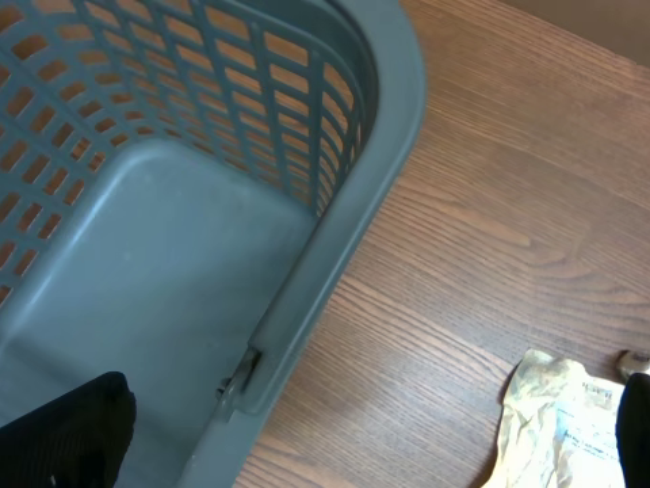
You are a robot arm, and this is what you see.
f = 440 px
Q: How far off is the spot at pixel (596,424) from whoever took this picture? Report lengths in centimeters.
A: 34.9 cm.
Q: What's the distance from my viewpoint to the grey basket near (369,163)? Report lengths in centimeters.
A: 15.3 cm.
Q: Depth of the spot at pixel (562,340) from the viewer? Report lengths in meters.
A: 0.403 m.
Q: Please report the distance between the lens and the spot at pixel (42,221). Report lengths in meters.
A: 0.410 m.
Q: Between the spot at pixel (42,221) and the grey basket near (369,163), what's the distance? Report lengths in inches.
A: 14.6 in.
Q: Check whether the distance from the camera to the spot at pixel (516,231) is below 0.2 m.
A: No.
